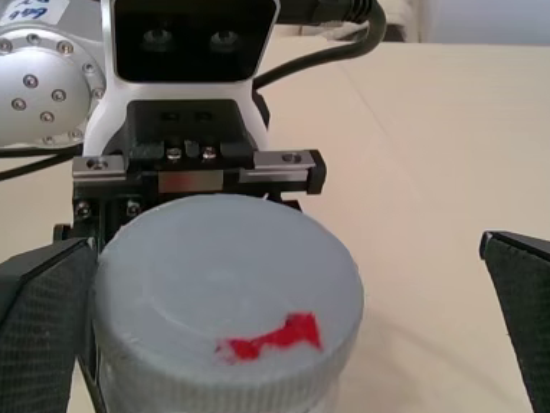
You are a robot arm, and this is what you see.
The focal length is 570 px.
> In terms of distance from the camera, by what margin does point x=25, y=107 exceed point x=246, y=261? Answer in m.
Around 0.121 m.
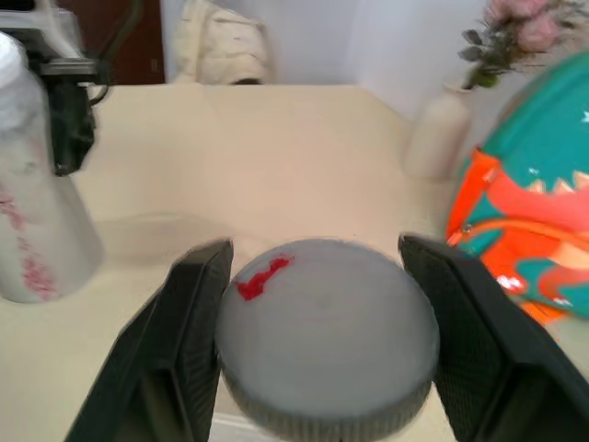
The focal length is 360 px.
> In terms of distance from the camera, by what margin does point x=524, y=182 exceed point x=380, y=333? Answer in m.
Around 0.282 m.
